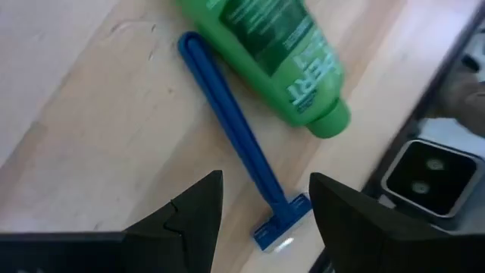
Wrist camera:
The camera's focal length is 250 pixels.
From the blue razor at column 233, row 140, which vertical direction in the image leads to the bright green bottle at column 283, row 51? Say up or down.
Answer:
up
How should the gripper move sideways to line up with the blue razor at column 233, row 140: to the left or to the right?
Answer:
left
